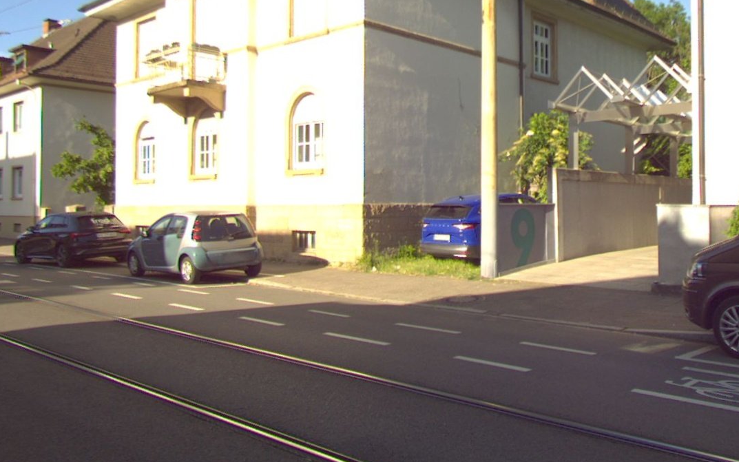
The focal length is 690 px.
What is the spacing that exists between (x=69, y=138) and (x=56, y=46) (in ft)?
33.1

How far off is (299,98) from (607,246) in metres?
8.70

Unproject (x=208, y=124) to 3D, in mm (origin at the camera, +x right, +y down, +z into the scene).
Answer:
(-4687, -3103, 21029)

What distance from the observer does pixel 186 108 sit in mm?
21570

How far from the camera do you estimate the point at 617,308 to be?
10.2 metres

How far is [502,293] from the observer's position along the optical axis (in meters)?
12.4

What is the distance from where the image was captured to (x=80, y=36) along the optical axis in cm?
3685

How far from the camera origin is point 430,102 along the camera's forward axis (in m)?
17.8

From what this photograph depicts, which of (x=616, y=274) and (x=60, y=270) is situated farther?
(x=60, y=270)

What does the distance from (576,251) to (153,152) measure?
15.5 metres

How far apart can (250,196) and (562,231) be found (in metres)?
8.79

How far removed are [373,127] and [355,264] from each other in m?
3.20

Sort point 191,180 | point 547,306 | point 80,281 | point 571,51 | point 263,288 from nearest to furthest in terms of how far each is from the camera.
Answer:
point 547,306, point 263,288, point 80,281, point 191,180, point 571,51

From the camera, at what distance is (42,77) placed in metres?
30.9

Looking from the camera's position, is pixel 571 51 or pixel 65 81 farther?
pixel 65 81

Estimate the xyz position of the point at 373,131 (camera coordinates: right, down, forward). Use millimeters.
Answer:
(133, -2328, 16499)

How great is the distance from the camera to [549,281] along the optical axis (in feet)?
42.8

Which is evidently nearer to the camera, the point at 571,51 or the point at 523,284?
the point at 523,284

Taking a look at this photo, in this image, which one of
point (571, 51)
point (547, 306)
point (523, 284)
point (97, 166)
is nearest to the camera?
point (547, 306)

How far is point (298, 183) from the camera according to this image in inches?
711

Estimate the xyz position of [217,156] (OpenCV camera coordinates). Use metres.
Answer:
(-4.27, -2.09, 20.30)

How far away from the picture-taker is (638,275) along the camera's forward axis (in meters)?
13.2

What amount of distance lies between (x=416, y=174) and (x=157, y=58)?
328 inches
